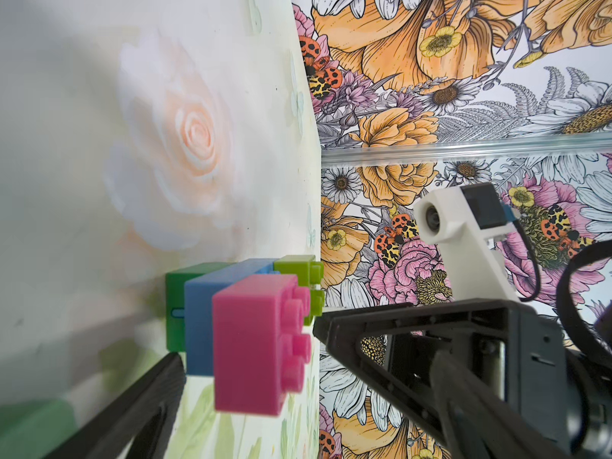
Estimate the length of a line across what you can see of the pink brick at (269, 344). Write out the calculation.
Physical size ≈ 3.3 cm
Endpoints: (213, 345), (310, 344)
Apparent size = sqrt((310 - 213)^2 + (345 - 344)^2) = 97 px
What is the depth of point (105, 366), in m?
0.071
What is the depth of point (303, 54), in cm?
48.2
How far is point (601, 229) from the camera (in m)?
0.662
